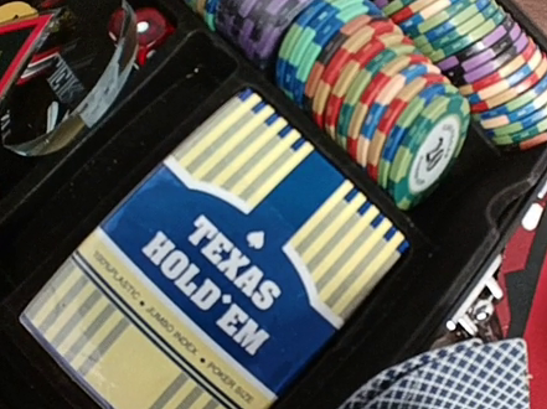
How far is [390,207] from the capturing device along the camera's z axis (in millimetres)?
115

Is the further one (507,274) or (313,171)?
(507,274)

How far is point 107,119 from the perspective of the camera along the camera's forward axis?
0.119 meters

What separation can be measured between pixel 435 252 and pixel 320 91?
0.056m

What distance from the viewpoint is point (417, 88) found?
104mm

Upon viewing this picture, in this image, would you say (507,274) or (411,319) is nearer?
(411,319)

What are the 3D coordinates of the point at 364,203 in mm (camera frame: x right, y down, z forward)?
(25, 0, 114)

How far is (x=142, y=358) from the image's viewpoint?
0.098 m

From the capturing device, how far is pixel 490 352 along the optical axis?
0.263 ft

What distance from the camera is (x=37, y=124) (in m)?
0.109

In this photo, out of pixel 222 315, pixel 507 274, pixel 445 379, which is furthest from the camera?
pixel 507 274

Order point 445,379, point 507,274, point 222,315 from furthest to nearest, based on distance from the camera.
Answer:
point 507,274 → point 222,315 → point 445,379

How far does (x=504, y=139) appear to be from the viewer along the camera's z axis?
12.1 centimetres

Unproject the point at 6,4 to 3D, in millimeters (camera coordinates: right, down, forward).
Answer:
(-96, -72, 118)

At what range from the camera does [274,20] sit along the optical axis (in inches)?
4.15

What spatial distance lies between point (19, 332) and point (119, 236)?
0.130 feet

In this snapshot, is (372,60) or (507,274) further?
(507,274)

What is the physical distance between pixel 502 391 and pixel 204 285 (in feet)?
0.258

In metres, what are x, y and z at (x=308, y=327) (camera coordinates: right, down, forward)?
(0.009, 0.032, 0.105)

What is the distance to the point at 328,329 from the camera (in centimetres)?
10.5

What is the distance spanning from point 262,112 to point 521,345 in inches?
3.54

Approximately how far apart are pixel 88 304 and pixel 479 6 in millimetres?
143

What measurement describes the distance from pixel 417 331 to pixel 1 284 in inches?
4.70
